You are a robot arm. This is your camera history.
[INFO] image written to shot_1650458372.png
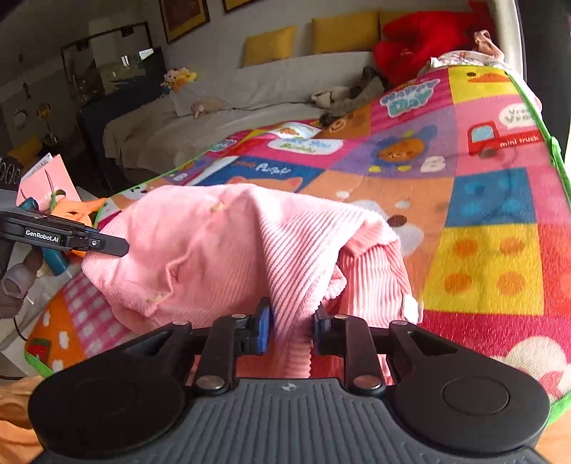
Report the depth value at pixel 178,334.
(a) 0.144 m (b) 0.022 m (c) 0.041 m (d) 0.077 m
d
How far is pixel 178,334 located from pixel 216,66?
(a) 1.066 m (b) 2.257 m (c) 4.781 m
b
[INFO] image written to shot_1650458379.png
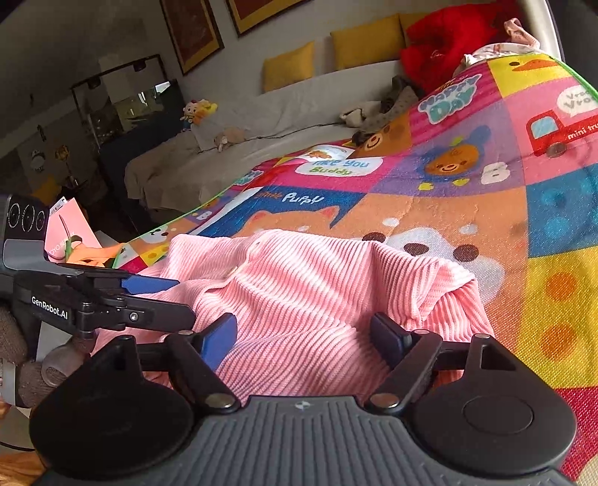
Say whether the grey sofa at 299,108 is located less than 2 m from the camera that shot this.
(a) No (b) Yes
b
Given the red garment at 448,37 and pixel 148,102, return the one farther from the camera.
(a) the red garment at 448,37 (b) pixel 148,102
b
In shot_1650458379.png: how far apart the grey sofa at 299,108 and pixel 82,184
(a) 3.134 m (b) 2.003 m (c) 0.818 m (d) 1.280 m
a
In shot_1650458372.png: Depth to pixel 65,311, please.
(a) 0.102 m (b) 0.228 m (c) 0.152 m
b
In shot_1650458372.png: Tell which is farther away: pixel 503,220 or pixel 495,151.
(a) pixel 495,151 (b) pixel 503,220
a
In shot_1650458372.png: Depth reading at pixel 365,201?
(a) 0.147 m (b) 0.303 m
b
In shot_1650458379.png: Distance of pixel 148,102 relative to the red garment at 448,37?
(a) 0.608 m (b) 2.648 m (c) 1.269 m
b
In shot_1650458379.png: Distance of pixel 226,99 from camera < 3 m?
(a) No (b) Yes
b
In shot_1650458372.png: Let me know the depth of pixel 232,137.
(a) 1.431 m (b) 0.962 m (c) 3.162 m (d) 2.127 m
b
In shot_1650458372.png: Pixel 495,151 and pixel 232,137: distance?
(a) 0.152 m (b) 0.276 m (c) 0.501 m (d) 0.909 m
d
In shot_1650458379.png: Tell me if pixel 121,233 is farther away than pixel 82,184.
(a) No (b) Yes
a
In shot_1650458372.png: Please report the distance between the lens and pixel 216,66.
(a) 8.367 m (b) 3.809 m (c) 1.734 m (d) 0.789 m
c
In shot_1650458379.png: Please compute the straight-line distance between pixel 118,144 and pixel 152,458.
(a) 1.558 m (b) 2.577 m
b
